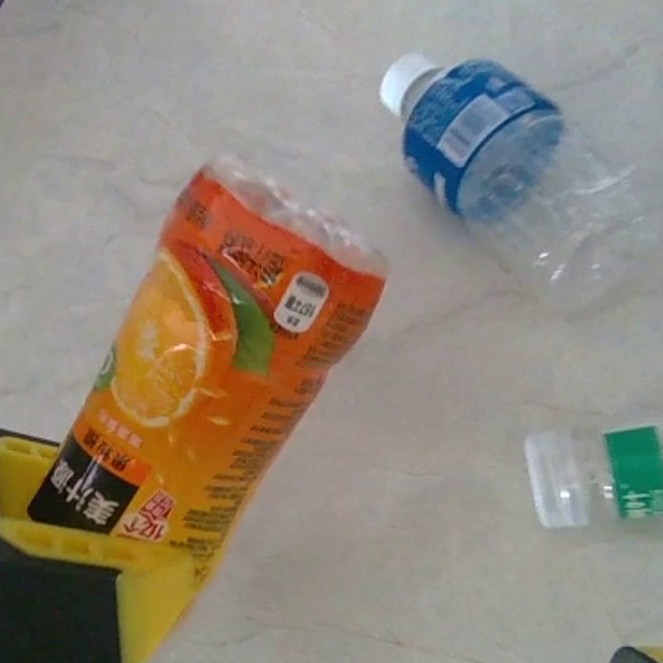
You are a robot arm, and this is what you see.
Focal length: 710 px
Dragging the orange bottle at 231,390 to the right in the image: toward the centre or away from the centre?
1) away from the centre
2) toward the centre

2

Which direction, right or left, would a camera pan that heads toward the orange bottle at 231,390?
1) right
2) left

2

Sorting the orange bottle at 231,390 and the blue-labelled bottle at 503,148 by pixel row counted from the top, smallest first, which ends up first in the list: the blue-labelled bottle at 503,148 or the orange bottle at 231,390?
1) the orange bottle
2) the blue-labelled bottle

2

